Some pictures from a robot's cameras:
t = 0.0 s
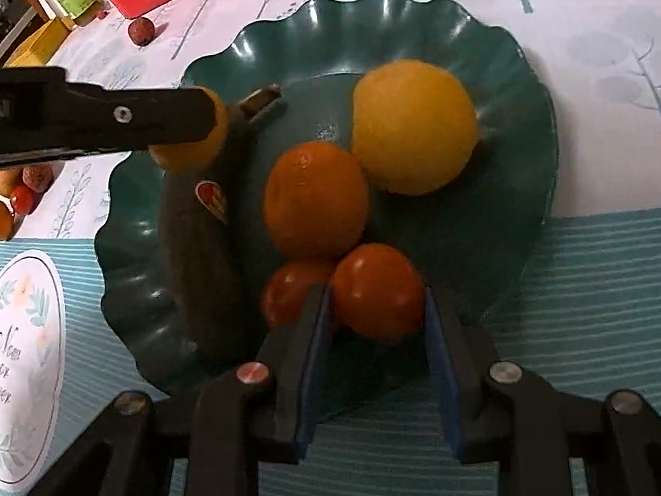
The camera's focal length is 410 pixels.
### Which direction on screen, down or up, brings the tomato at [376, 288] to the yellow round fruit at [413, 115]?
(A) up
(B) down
A

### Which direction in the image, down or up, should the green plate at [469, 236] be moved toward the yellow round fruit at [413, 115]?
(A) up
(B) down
A

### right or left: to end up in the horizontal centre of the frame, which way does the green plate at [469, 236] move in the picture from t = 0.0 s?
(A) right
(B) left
B

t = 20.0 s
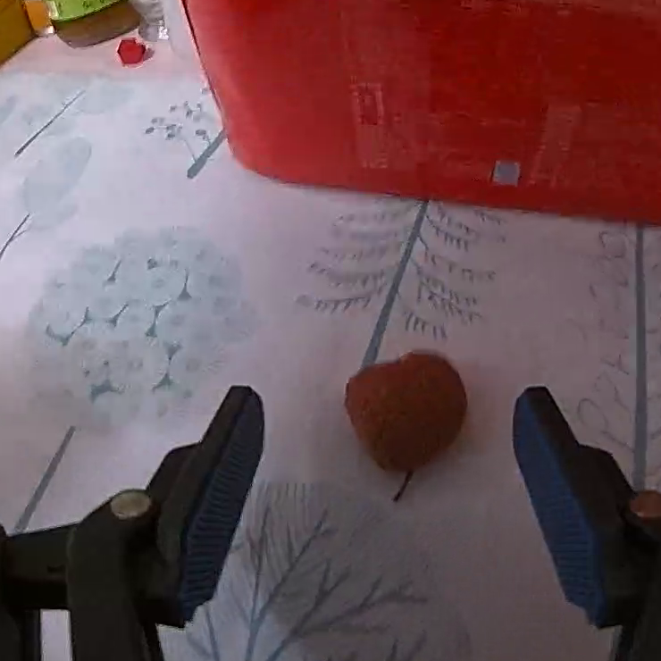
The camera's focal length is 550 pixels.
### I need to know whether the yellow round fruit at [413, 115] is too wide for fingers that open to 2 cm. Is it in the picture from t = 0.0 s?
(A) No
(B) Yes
B

